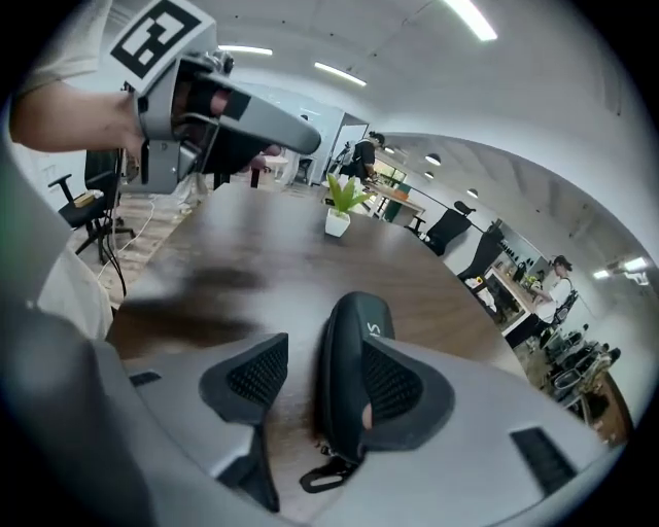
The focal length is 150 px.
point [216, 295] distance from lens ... 0.159 meters
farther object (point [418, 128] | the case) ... point [418, 128]
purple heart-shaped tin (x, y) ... not in view
